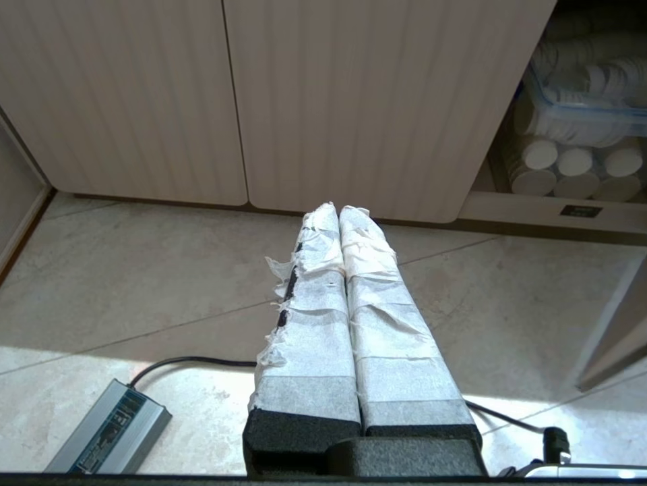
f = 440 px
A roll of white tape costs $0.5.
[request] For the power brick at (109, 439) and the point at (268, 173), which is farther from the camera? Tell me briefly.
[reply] Probably the point at (268, 173).
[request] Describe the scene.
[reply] A gripper with two fingers wrapped in frayed white tape points down over a pale tiled floor. Light-coloured cabinet panels stand ahead, with an open shelf of stacked white items at the upper right. A grey metal box with a black cable lies on the floor at the lower left.
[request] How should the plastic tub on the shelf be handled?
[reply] Keep it level and lift gently.
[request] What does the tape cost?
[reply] A roll of white tape costs $0.5.
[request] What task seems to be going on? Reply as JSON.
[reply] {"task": "unclear", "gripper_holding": null}
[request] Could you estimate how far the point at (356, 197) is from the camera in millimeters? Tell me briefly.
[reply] Around 880 millimetres.
